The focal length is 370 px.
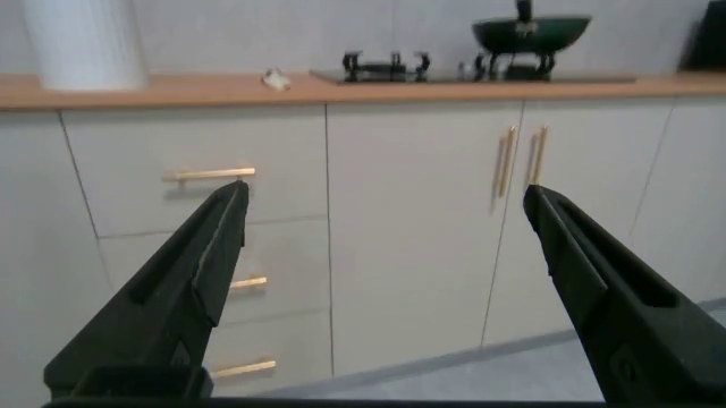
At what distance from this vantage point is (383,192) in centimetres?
76.4

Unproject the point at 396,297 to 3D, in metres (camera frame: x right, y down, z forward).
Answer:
(0.088, 0.228, 0.902)

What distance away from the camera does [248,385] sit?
88.4 centimetres

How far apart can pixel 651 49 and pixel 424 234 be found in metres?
1.322

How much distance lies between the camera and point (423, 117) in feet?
2.348

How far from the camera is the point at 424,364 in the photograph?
3.324 feet

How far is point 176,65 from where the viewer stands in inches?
41.21

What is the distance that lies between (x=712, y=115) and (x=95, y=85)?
134.1 centimetres

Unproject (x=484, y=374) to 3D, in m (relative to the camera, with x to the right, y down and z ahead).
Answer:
(0.334, 0.457, 0.983)

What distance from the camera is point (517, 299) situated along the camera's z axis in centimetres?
104.0

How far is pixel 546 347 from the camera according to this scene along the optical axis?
107.8 centimetres

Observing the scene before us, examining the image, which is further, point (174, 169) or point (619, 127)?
point (619, 127)

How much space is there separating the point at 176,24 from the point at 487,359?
4.162 ft

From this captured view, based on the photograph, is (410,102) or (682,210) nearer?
(410,102)

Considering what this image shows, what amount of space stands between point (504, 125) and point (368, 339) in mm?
605

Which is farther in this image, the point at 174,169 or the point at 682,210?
the point at 682,210

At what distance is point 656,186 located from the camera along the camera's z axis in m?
0.986

